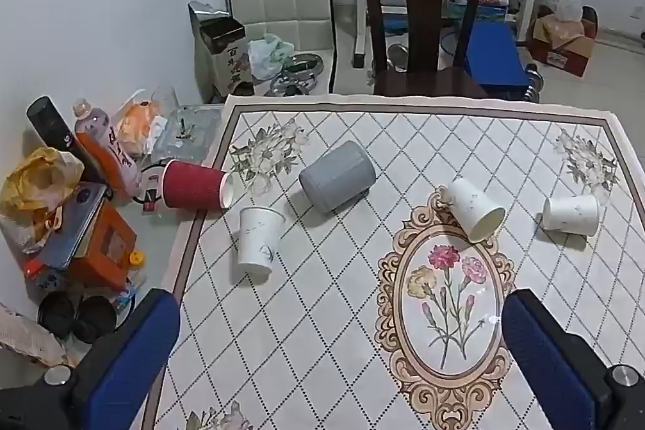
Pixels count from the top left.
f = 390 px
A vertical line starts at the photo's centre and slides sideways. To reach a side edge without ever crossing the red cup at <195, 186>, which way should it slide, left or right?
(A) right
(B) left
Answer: A
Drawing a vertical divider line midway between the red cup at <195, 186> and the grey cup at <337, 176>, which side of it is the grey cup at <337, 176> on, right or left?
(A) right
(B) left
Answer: A
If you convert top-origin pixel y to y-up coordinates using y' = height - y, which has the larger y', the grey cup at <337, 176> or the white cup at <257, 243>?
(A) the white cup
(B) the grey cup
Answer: B
